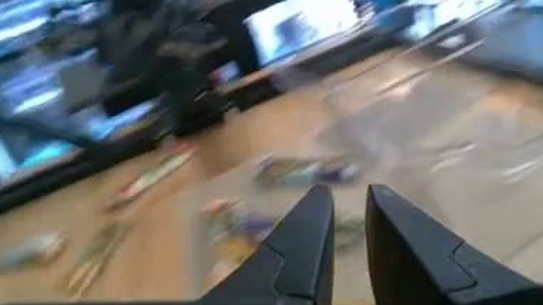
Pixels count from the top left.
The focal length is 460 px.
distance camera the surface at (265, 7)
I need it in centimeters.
106.1cm
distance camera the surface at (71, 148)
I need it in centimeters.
74.9cm
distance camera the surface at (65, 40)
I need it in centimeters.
54.0cm
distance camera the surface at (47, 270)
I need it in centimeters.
53.0cm
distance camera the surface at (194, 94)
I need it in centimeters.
73.4cm
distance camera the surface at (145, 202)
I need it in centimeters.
59.2cm
